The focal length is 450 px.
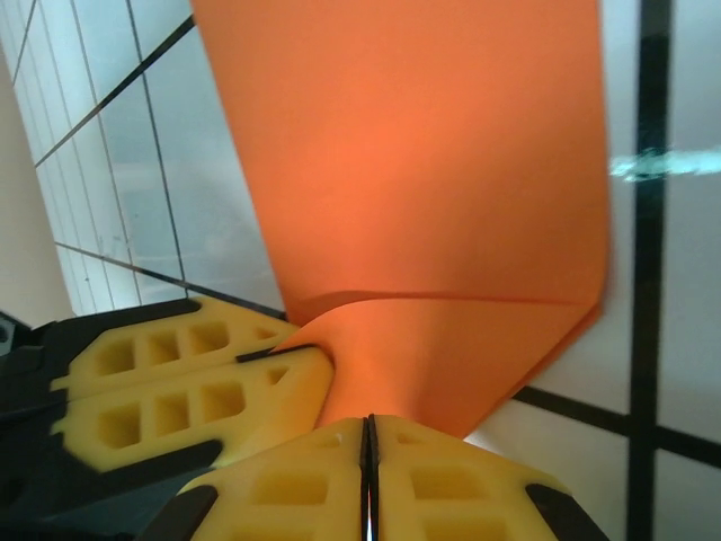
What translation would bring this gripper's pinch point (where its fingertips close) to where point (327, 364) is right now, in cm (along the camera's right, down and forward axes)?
(-1.1, -1.0, 2.9)

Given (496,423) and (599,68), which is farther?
(496,423)

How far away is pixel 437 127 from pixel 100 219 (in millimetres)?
328

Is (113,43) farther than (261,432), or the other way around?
(113,43)

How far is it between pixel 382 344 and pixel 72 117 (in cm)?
34.3

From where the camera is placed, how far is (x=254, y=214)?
0.483ft

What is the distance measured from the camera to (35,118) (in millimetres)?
478

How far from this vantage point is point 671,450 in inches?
2.56

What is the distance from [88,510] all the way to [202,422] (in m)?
0.027

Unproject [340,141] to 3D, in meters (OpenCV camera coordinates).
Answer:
(-0.005, -0.032, 0.105)

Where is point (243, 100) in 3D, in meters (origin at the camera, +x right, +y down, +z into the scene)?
(-0.035, -0.052, 0.133)

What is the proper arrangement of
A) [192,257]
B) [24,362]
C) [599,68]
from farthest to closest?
[192,257] → [24,362] → [599,68]

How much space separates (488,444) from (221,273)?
0.126 metres

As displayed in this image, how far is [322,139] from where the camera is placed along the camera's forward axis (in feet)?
0.360

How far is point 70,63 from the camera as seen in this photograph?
29.9 cm

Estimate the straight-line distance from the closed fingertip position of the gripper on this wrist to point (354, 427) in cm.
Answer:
1.3

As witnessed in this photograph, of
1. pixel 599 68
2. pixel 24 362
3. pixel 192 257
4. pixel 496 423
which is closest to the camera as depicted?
pixel 599 68

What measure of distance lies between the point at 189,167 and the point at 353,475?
15.2cm

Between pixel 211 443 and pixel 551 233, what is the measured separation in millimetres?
85

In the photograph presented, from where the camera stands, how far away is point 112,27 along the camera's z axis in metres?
0.215

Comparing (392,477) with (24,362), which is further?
(24,362)

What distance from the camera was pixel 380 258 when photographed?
10.4cm

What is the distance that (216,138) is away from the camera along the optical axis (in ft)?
0.510

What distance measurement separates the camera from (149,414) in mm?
106

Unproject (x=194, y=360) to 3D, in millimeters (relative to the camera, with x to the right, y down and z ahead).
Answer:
(-43, 22, 116)

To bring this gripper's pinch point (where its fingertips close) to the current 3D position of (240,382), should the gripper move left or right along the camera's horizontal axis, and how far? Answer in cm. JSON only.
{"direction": "left", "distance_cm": 3.2}

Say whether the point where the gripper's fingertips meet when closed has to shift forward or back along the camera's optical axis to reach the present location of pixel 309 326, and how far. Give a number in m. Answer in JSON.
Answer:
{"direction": "forward", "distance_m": 0.026}
